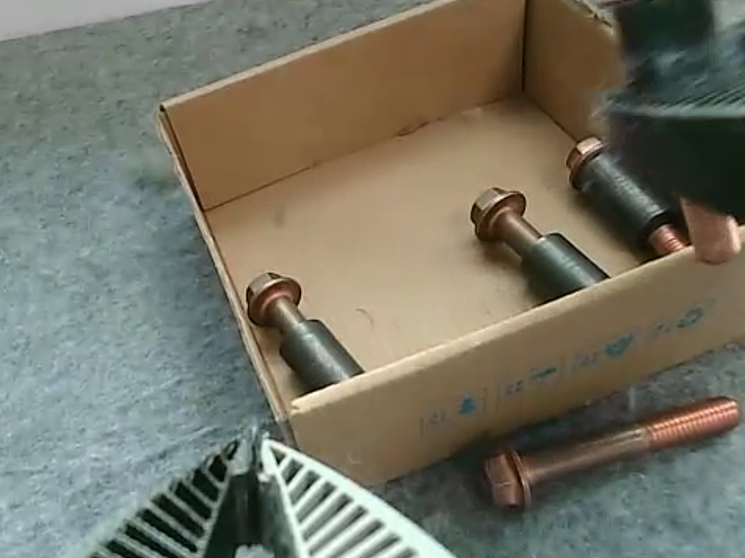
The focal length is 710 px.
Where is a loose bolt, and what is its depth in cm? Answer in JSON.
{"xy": [614, 450], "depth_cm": 19.7}
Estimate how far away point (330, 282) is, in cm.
26.1
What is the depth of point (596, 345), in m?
0.188
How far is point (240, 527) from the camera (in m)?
0.120
